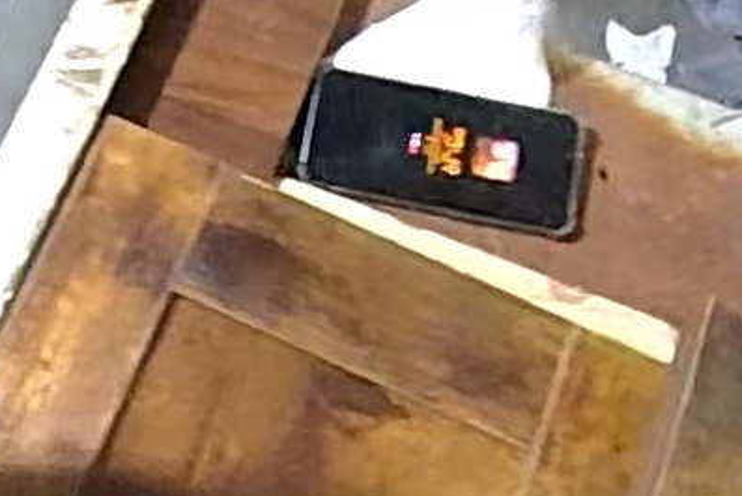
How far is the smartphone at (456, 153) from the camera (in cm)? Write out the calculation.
Opposite edges: (301, 124), (584, 181)
True span across the line of sight ≈ 17.6 cm
Span in the image = √((584 - 301)² + (181 - 124)²) = 289 px
Focal length ≈ 1200 px
Depth = focal length × true span / span in the image = 1200 × 17.6 / 289 = 73.1 cm
